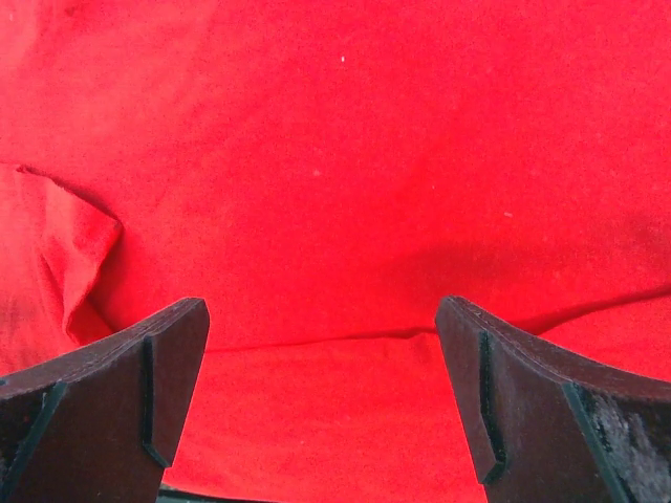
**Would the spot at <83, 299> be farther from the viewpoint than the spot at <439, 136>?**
Yes

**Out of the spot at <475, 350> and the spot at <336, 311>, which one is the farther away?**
The spot at <336, 311>

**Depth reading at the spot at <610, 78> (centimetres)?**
Approximately 16.9cm

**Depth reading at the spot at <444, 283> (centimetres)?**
Approximately 21.2cm

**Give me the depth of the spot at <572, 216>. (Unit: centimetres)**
Approximately 18.6cm

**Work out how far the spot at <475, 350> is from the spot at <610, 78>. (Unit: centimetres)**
Approximately 13.8cm

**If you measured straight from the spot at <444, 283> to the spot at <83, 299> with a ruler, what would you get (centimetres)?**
Approximately 22.8cm

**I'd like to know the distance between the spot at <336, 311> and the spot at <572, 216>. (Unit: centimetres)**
Approximately 12.9cm

